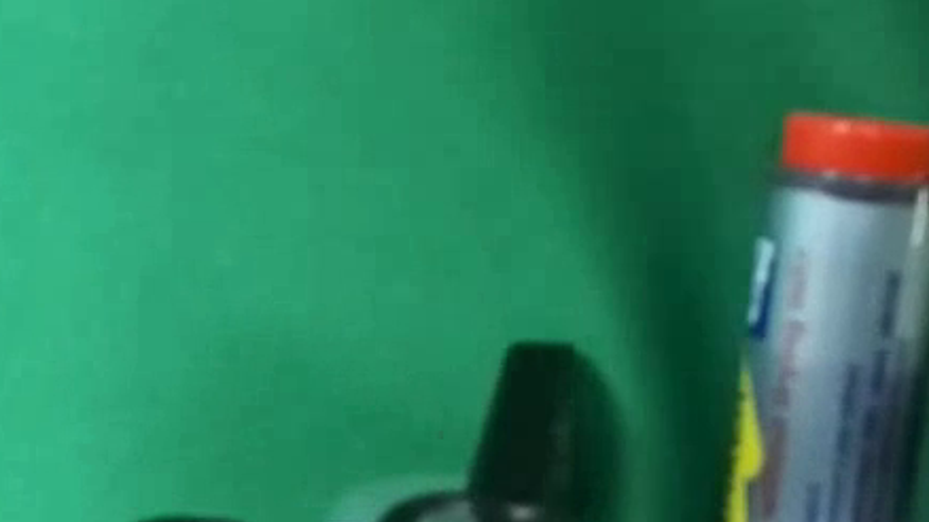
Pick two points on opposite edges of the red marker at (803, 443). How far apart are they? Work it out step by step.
Real size ≈ 1.8 cm
Opposite edges: (736, 435), (915, 457)
Size in the image = √((915 − 736)² + (457 − 435)²) = 180 px
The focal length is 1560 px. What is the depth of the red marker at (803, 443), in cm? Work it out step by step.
Depth = focal length × real size ÷ size in the image = 1560 × 1.8 ÷ 180 = 15.6 cm
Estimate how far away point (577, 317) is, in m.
0.167
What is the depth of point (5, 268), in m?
0.164
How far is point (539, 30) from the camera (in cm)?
16.2
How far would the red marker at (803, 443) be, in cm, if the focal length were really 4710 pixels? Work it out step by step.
Depth = focal length × real size ÷ size in the image = 4710 × 1.8 ÷ 180 = 47.1 cm
